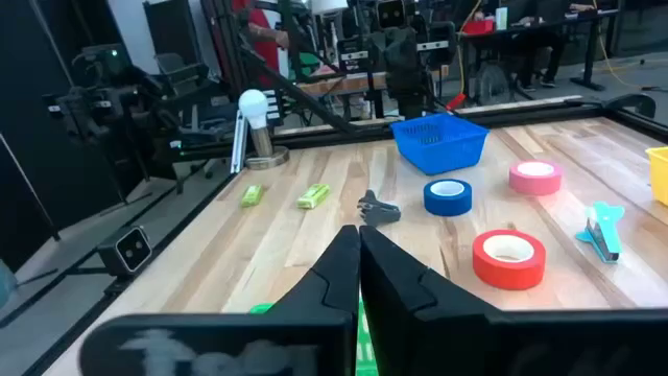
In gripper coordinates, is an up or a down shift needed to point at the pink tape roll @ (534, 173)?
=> Down
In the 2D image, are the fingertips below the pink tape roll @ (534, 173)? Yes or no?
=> Yes
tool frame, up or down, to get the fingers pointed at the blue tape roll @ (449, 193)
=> Down
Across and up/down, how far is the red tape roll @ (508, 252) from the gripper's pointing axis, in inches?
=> Right: 6.2 in / down: 4.6 in
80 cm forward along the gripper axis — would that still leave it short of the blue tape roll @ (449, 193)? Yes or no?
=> No
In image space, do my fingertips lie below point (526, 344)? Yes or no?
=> No
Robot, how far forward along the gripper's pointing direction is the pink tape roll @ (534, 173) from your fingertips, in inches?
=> 12.7 in
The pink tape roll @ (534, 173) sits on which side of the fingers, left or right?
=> Right
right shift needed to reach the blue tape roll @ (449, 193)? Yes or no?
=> Yes
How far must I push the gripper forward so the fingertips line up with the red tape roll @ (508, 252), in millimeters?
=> 186 mm
